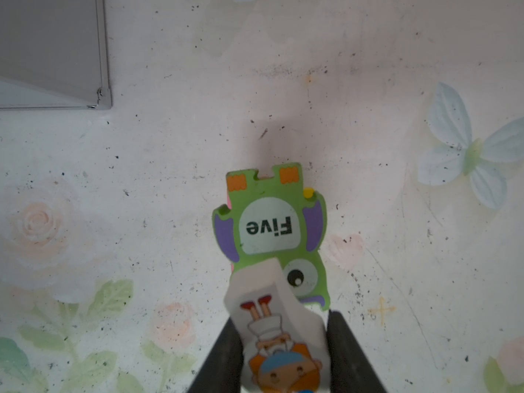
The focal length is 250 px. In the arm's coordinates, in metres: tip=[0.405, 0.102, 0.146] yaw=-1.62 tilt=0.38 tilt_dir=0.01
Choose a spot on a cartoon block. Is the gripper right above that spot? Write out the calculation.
Cartoon block: pixel (271, 222)
Where the gripper would land: (283, 326)
Error right in the picture ≈ -0.006 m
Error up in the picture ≈ 0.032 m
Picture right, in the arm's axes = (cos(yaw), sin(yaw)) = (cos(-1.62), sin(-1.62)) = (-0.049, -0.999)
Picture up, in the arm's axes = (-sin(yaw), cos(yaw)) = (0.999, -0.049)
Move = error right × picture right + error up × picture up = -0.006 × (-0.049, -0.999) + 0.032 × (0.999, -0.049) = (0.032, 0.004) m
New position = tip + move = (0.405, 0.102) + (0.032, 0.004) = (0.437, 0.106) m
Length of the move = √(0.032² + 0.004²) = 0.032 m
Lined up (within 0.02 m)? 0.032 ≥ 0.02, so no
